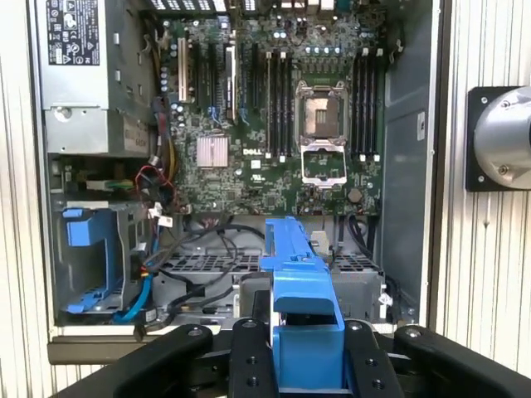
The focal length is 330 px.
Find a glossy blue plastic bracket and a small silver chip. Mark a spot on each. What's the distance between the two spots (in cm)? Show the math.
Glossy blue plastic bracket: pixel (307, 350), depth ≈ 9.5 cm
Small silver chip: pixel (212, 148), depth ≈ 46.7 cm
Gap across the image ≈ 14.9 cm
Depth gap = 46.7 - 9.5 = 37.2 cm
Distance = sqrt(gap across the image^2 + depth gap^2) = sqrt(14.9^2 + 37.2^2) = 40.1 cm
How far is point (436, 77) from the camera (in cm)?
32.5
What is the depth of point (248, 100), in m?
0.466
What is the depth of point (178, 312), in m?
0.384
